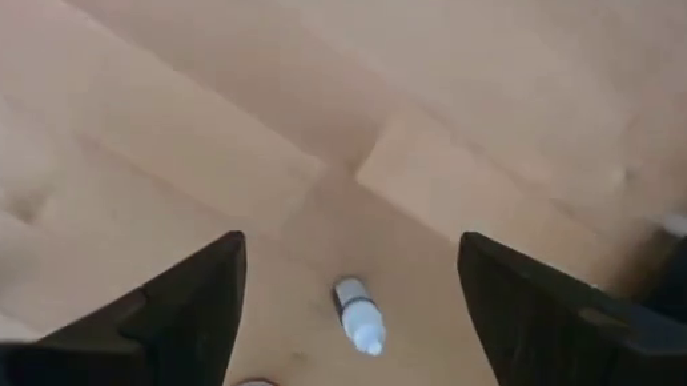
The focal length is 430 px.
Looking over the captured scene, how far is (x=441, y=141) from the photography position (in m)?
0.215

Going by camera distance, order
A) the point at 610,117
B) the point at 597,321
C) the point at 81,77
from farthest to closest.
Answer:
the point at 610,117 → the point at 81,77 → the point at 597,321

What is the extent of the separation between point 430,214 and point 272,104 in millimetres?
97

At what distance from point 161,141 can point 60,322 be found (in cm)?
10.2

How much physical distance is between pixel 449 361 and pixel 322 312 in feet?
0.271

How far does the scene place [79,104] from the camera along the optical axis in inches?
7.00

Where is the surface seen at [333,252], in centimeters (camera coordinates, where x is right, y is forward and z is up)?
(-0.5, 21.9, -3.0)

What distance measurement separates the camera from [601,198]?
242mm

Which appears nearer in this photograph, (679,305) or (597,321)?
(597,321)

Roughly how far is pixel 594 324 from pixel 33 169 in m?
0.209

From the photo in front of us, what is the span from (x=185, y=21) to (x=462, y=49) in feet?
0.414

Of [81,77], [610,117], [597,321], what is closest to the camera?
[597,321]

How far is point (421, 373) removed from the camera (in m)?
0.249

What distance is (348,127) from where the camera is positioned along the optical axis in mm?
204

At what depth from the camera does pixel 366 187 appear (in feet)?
0.699

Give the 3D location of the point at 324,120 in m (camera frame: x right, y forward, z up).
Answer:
(-0.009, 0.200, 0.034)

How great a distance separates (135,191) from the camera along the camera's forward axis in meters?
0.192

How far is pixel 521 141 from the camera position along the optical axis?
223 millimetres

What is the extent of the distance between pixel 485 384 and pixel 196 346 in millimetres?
236

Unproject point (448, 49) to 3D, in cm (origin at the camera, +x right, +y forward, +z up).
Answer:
(4.9, 20.3, 6.7)

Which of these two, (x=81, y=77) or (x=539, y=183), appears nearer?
(x=81, y=77)

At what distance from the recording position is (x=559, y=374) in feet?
0.240

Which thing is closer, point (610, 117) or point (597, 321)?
point (597, 321)
